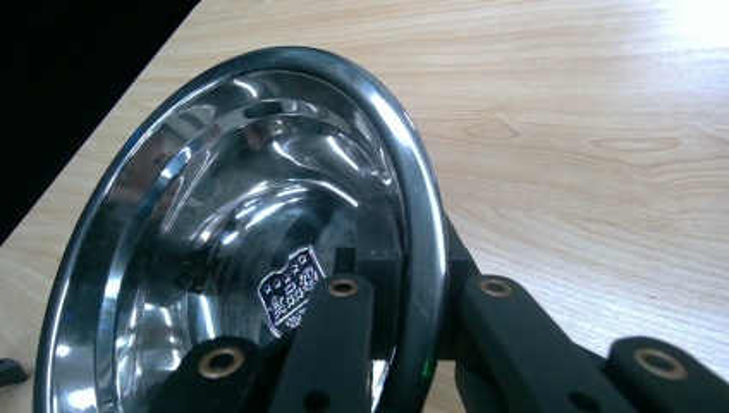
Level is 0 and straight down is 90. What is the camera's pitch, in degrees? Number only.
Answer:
52
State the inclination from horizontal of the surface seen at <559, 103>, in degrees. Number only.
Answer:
0
